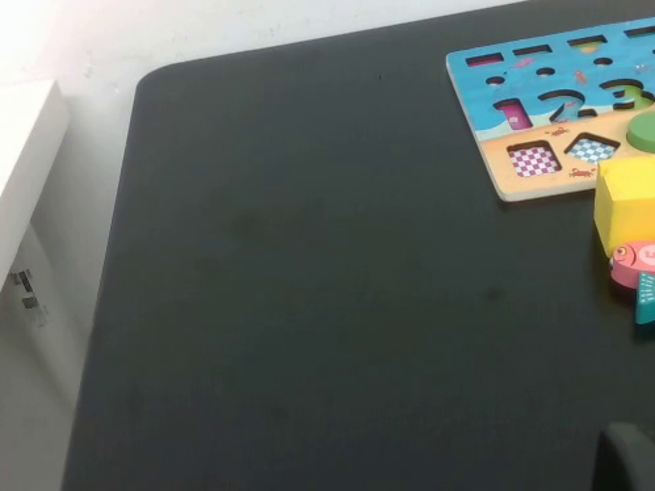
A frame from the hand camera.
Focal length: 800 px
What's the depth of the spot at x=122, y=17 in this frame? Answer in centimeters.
66.0 centimeters.

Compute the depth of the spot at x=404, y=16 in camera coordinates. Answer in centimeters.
68.2 centimeters.

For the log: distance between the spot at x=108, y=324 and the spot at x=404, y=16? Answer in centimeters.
39.4 centimeters.

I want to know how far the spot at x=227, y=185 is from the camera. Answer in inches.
20.3 inches.

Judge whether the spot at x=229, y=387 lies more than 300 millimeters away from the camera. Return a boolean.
True

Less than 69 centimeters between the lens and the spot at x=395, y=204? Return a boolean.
True

